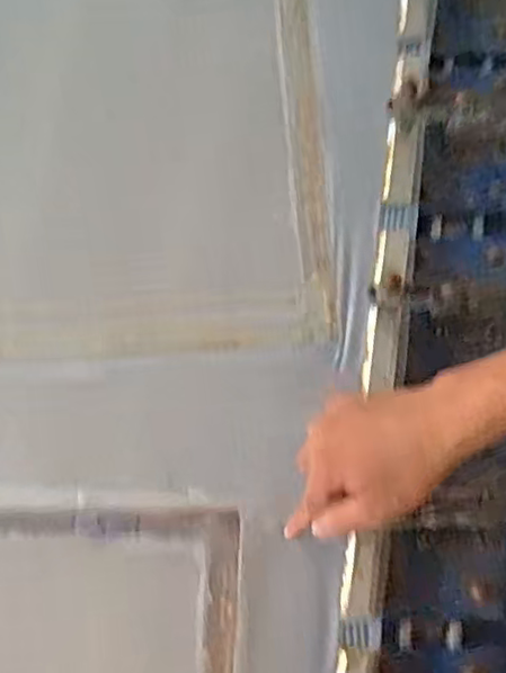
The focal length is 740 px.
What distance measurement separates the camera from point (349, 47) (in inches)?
47.08

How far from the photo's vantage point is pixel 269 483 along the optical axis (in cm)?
55.8

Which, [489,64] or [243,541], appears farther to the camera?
[489,64]

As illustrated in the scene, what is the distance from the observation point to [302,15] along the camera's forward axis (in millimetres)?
1109

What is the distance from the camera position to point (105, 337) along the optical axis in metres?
0.59

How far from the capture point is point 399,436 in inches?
17.85

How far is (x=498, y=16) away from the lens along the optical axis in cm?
73.9

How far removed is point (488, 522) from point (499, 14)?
0.50 metres

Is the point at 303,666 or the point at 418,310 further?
the point at 418,310

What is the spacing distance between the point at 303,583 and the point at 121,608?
0.622 feet

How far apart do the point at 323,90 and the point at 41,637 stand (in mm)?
958

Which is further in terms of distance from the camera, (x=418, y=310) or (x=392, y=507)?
(x=418, y=310)

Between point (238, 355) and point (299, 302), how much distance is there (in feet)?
0.22

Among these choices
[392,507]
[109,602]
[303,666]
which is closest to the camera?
[392,507]

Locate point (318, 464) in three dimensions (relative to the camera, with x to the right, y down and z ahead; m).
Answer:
(0.043, 0.083, 0.475)

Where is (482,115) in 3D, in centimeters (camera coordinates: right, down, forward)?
(20.1, -19.2, 66.4)

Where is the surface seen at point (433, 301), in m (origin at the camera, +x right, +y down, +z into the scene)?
(0.139, -0.026, 0.572)

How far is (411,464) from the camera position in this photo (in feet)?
1.46

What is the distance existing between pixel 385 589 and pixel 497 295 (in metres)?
0.24

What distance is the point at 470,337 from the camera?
0.59 m

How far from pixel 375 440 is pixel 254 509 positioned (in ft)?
0.42

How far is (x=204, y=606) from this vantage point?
52.3 cm

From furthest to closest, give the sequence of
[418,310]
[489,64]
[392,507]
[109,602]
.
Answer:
[489,64] → [109,602] → [418,310] → [392,507]
